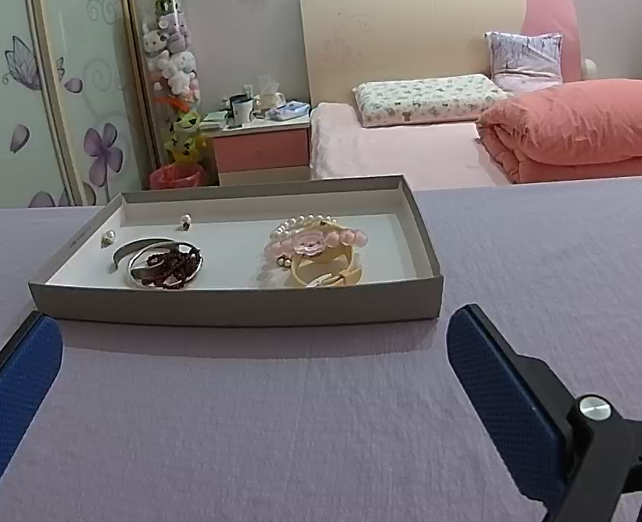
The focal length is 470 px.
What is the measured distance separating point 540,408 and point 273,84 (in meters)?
2.205

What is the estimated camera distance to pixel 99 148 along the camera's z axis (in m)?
1.796

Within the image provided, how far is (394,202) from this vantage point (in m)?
0.492

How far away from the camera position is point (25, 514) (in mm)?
188

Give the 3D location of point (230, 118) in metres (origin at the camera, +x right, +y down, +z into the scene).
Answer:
(-0.433, -0.689, 2.156)

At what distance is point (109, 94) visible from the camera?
73.81 inches

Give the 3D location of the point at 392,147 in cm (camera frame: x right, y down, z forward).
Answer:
(26.1, -40.0, 162.5)

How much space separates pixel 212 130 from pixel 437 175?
3.685 ft

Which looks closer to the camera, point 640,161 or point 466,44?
point 640,161

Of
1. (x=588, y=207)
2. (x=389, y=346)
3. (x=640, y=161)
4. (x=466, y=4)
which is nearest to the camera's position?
(x=389, y=346)

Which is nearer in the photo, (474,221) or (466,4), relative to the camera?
(474,221)

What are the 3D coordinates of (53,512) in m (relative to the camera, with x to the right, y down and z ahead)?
(-0.133, 0.144, 0.193)

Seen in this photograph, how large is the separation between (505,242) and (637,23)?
271.0 cm

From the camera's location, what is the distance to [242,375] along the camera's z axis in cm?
29.7

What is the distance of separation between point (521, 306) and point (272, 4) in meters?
2.182

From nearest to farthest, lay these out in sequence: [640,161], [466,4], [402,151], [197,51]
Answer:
[640,161] → [402,151] → [466,4] → [197,51]

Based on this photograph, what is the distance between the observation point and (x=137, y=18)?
2.062m

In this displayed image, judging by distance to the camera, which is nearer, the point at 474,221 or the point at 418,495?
the point at 418,495

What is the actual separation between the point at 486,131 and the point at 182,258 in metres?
1.438

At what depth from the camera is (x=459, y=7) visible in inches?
78.17

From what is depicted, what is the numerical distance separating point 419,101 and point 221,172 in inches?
37.90

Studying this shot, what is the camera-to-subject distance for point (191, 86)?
2090 millimetres

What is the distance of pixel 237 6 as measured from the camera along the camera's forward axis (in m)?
2.042
